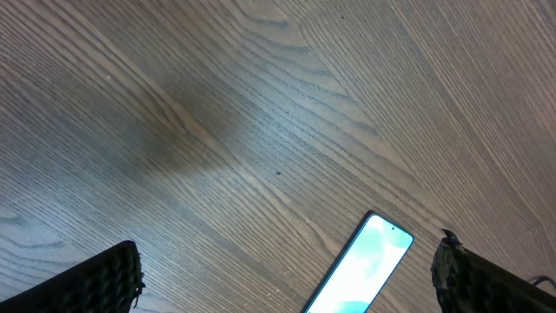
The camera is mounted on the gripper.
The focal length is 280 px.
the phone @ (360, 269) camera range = 13.3in.
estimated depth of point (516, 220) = 15.6in.
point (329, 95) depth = 11.2in.
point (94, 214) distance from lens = 10.0in.
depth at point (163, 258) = 11.0in.
